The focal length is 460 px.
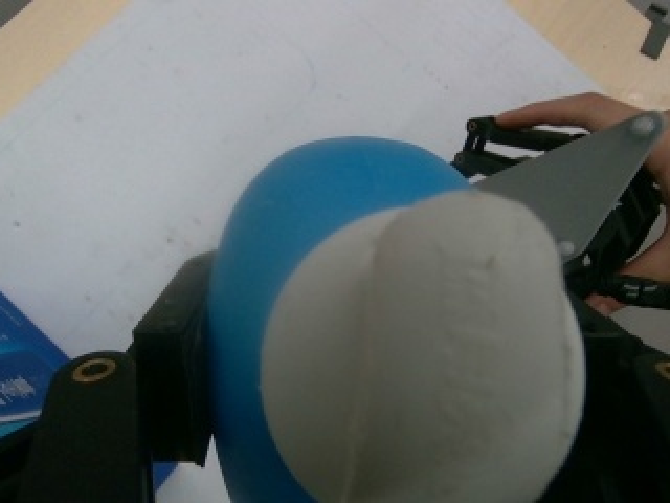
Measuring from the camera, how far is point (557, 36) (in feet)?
1.623

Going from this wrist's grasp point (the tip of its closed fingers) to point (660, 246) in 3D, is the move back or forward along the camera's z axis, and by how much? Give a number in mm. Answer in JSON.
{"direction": "forward", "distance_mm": 145}

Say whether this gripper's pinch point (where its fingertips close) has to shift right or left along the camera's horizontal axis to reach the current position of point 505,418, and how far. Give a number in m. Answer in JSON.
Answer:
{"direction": "right", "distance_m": 0.017}

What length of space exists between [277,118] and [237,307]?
1.341ft

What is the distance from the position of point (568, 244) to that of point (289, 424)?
0.187m

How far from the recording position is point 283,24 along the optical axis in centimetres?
46.9

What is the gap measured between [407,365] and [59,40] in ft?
1.779

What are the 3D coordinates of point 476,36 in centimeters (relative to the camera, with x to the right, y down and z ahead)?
(14.8, -22.6, 48.5)

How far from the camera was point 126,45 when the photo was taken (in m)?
0.453

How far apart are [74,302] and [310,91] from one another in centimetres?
31.1

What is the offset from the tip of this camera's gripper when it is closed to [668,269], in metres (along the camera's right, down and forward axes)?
(0.178, 0.002, 0.141)

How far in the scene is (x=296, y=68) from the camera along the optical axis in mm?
464

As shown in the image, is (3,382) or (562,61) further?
(562,61)

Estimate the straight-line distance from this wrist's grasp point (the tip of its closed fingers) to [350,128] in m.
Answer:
0.371

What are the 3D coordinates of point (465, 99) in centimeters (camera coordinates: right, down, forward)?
(13.4, -15.6, 47.5)

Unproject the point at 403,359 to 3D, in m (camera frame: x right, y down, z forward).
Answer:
(0.008, 0.013, 0.055)

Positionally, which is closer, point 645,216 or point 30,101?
point 645,216

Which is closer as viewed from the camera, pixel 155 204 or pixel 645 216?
pixel 645 216

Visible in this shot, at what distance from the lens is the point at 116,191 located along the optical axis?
434mm

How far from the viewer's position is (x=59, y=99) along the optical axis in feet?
1.448

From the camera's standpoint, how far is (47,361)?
1.224ft

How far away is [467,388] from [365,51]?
47.5 centimetres

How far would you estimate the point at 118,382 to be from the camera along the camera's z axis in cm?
6.4

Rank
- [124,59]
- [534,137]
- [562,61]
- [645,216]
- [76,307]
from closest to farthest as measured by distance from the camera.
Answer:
[645,216] < [534,137] < [76,307] < [124,59] < [562,61]

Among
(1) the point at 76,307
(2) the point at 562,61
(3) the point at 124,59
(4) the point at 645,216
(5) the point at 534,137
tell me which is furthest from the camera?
(2) the point at 562,61

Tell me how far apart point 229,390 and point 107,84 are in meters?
0.469

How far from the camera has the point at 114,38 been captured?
0.453 m
